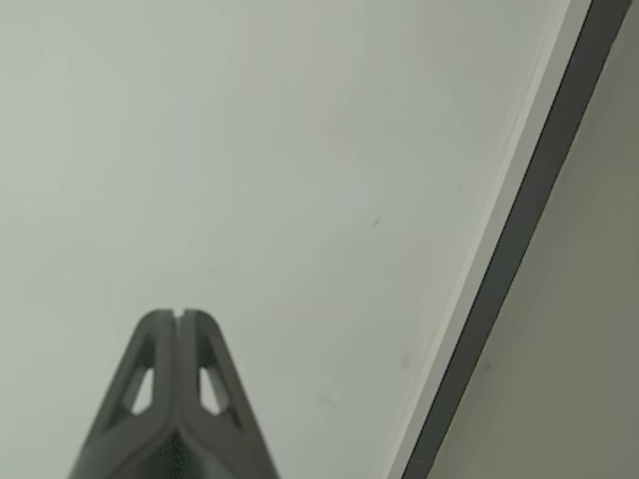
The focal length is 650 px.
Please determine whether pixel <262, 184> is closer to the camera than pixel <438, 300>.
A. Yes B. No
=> A
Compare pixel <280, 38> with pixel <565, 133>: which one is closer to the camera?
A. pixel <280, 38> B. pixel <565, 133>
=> A
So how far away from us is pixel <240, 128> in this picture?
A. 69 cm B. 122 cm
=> A
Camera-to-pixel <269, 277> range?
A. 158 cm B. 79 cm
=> B
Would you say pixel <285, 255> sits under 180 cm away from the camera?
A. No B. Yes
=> B
